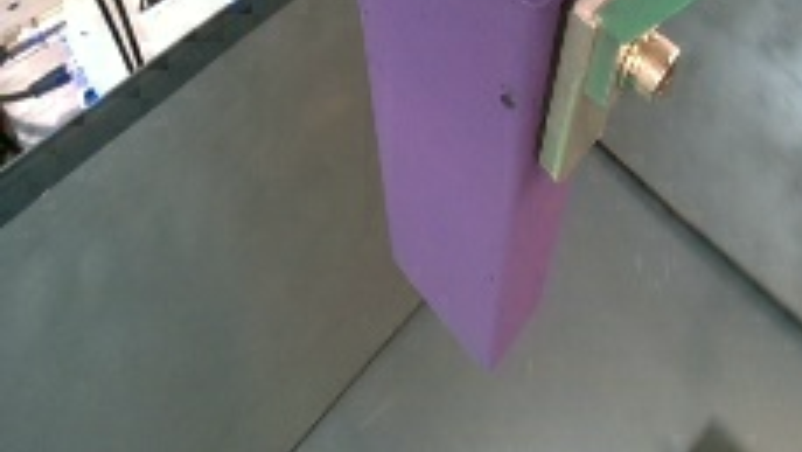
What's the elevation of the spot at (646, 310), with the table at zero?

~0.000 m

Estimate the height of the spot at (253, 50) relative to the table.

~0.153 m

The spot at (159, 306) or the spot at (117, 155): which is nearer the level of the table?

The spot at (159, 306)

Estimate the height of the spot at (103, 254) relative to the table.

~0.130 m

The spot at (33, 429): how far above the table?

~0.098 m

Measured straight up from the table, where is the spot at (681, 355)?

~0.000 m

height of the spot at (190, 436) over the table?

~0.050 m

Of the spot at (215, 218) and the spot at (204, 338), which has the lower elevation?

The spot at (204, 338)

